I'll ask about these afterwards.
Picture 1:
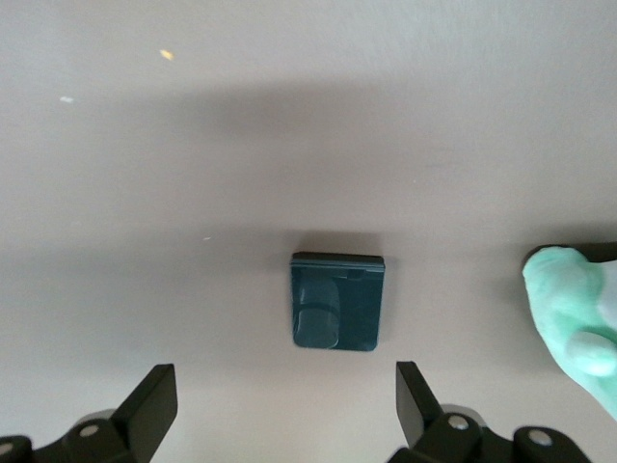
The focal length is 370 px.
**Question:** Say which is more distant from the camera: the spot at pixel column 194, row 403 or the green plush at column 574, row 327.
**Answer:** The spot at pixel column 194, row 403.

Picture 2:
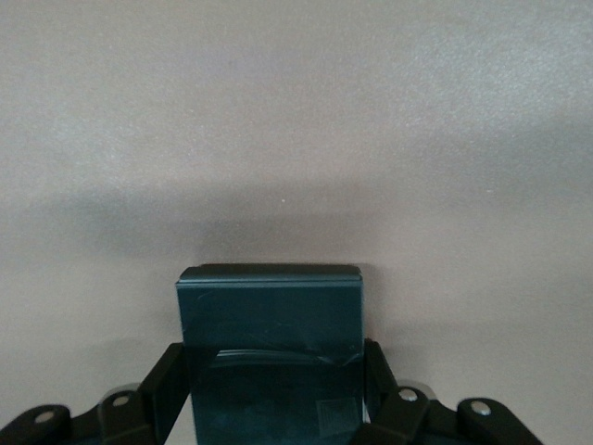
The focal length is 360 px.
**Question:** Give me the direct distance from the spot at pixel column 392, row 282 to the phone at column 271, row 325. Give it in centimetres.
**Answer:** About 5 centimeters.

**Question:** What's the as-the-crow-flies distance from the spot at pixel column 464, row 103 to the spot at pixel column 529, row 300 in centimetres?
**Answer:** About 8 centimeters.

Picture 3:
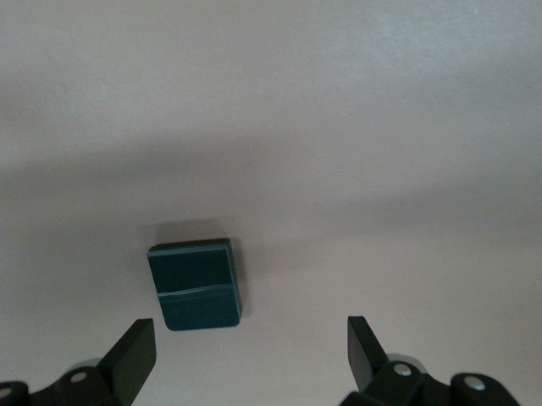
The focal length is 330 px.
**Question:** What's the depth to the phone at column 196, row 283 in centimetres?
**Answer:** About 28 centimeters.

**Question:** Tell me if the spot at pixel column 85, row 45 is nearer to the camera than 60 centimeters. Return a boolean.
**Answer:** True

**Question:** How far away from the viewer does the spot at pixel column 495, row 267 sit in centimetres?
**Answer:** About 28 centimeters.

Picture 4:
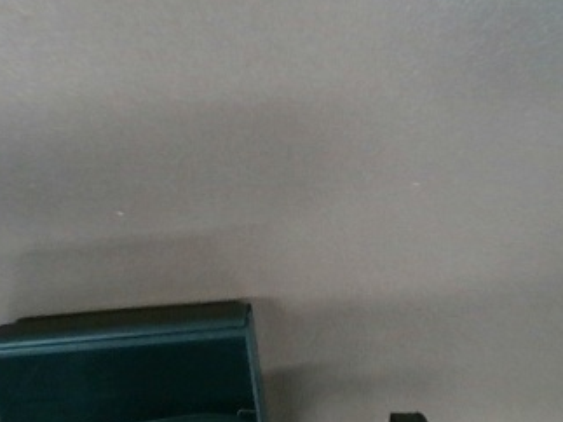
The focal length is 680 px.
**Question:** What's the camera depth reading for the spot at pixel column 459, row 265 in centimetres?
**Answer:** About 18 centimeters.

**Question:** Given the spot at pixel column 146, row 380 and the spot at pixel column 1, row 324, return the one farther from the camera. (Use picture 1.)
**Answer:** The spot at pixel column 1, row 324.

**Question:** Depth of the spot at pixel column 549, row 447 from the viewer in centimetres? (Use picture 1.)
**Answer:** About 9 centimeters.

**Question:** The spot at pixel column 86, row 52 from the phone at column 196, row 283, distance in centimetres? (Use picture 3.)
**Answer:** About 20 centimeters.

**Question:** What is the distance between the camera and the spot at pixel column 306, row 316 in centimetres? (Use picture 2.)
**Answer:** About 13 centimeters.

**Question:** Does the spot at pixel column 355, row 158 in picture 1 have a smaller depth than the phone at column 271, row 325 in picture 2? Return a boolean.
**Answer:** False

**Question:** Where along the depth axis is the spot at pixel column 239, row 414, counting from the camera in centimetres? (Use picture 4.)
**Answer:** About 17 centimeters.

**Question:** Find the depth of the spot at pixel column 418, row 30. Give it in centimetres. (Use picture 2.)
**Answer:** About 12 centimeters.

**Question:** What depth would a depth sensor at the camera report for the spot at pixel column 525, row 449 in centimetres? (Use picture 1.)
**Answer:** About 9 centimeters.

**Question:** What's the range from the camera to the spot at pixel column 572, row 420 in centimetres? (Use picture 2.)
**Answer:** About 14 centimeters.

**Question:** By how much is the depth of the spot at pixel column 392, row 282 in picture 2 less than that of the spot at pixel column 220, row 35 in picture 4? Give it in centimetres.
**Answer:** 2 centimeters.

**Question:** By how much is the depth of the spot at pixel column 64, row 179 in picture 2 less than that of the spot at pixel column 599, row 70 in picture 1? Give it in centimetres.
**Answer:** 7 centimeters.

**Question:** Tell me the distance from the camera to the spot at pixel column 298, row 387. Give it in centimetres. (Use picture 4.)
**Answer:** About 19 centimeters.

